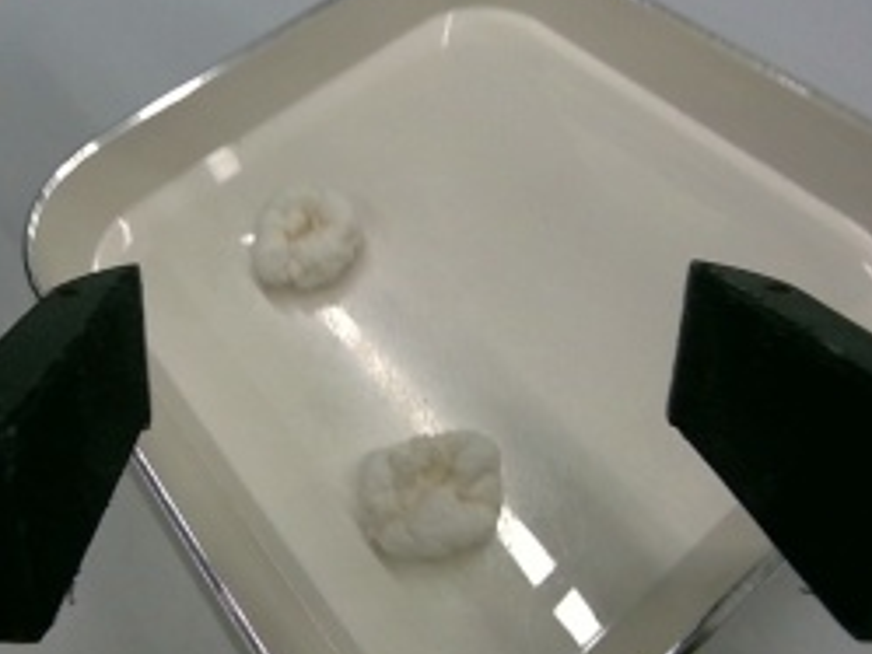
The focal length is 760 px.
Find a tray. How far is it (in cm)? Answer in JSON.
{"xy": [562, 148], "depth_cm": 17.8}
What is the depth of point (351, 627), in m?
0.126
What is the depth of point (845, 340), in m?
0.071
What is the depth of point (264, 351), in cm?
15.8
